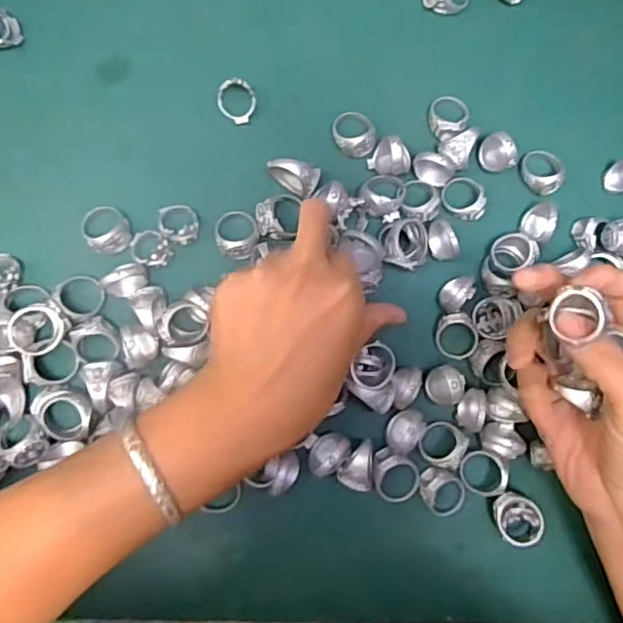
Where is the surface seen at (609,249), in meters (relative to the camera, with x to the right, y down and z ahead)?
(0.181, -0.038, 0.362)

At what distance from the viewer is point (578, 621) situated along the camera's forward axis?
14.26 inches

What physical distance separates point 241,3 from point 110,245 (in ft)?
0.56

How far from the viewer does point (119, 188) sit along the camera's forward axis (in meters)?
0.38

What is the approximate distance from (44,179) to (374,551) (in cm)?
29.2

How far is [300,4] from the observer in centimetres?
38.0

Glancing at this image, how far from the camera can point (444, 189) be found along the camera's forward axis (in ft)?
1.22

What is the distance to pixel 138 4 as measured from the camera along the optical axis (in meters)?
0.38

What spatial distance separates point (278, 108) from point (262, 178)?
0.05 m

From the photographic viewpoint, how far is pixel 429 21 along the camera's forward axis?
381 mm

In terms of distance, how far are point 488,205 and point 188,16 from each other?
0.22 m

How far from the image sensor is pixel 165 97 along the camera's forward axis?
0.38 m

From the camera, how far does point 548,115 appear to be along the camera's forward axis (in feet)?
1.26

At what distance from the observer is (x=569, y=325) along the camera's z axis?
273 millimetres

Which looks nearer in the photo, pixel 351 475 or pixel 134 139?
pixel 351 475

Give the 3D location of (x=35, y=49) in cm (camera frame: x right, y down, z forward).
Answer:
(-16.5, -15.7, 37.0)

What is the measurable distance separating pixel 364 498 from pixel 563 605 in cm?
13.0

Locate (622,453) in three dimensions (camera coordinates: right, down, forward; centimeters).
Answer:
(13.8, 6.3, 27.2)

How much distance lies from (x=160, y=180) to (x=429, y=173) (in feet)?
0.54
